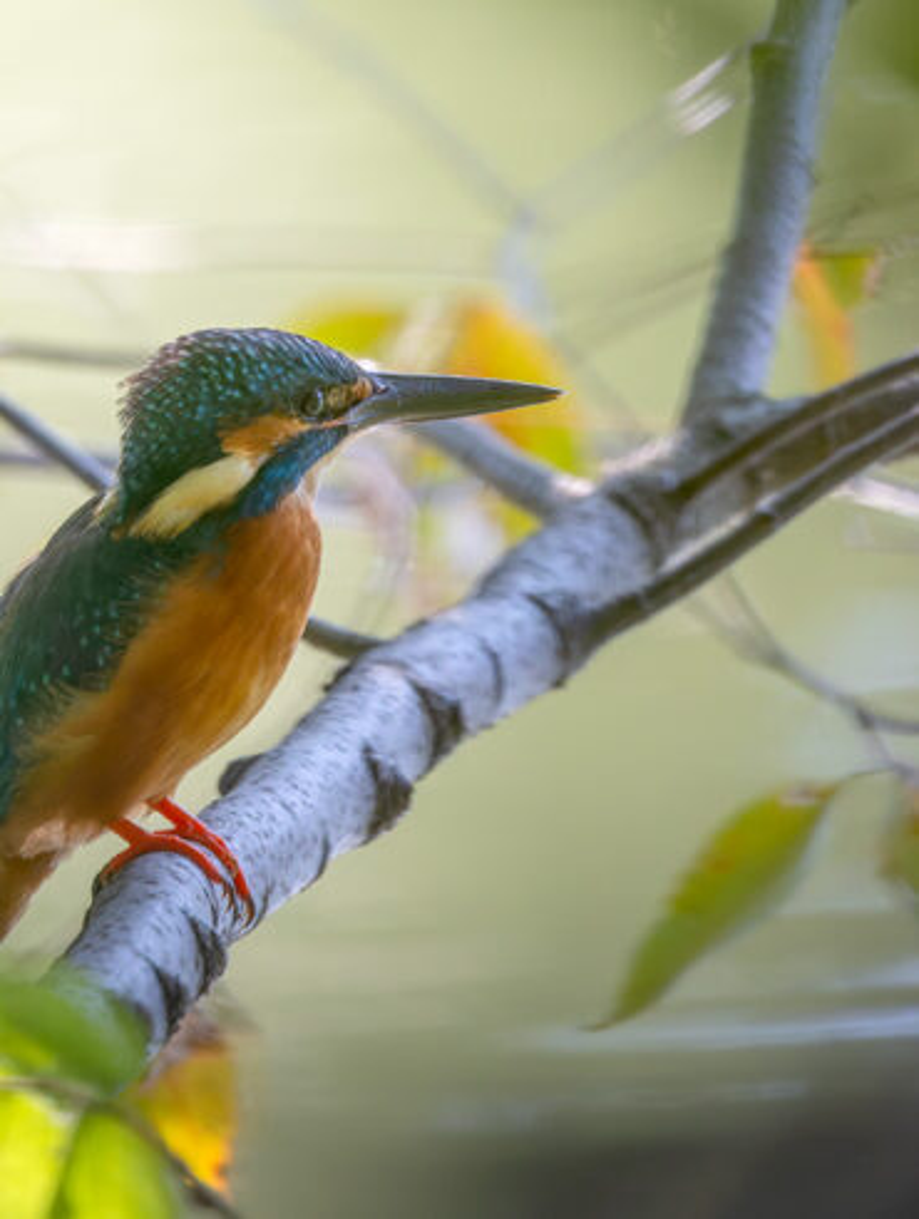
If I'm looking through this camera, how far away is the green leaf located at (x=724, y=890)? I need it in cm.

38.4 cm, roughly.

